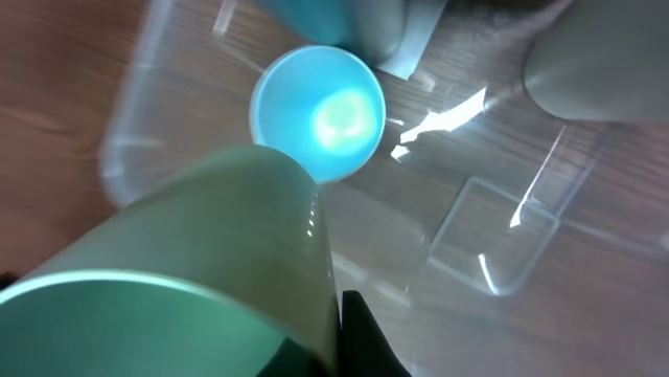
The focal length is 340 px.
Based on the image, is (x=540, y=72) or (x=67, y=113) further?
(x=67, y=113)

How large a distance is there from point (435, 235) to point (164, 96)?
10.98 inches

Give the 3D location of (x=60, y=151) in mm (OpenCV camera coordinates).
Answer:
(-297, -39, 367)

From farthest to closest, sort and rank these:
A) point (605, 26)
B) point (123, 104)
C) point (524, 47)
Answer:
point (123, 104) > point (524, 47) > point (605, 26)

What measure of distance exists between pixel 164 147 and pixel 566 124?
34.4 centimetres

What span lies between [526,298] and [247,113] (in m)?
0.277

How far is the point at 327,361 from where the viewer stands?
0.208 ft

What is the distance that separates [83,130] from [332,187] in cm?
27.7

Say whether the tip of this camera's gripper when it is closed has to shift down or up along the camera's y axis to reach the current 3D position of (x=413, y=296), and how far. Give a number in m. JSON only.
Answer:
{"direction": "down", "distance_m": 0.057}

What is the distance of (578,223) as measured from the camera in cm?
24.7

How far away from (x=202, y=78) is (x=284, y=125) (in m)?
0.124

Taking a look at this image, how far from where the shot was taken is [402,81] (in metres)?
0.266

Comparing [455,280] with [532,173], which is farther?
[455,280]

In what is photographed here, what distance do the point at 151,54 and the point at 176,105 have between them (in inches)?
2.14

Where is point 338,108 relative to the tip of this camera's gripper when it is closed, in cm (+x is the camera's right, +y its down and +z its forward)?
(0.5, -9.4, 15.9)

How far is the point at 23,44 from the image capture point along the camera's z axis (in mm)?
361

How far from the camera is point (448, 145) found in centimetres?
26.3

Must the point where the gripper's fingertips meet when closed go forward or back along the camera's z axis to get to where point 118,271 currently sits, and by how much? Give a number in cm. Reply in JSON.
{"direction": "back", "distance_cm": 3.6}

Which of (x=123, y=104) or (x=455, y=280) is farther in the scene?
(x=123, y=104)

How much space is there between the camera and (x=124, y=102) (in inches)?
13.24

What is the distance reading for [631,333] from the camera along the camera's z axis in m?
0.246

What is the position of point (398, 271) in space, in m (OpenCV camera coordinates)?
(0.057, 0.071, 0.285)

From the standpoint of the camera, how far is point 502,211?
25.9 cm

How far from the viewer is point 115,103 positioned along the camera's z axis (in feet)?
1.114

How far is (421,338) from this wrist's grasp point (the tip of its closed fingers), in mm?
228

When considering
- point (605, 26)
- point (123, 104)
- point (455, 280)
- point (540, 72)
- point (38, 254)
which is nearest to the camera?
point (605, 26)

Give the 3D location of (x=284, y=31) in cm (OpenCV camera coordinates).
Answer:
(-3.9, -13.1, 28.6)
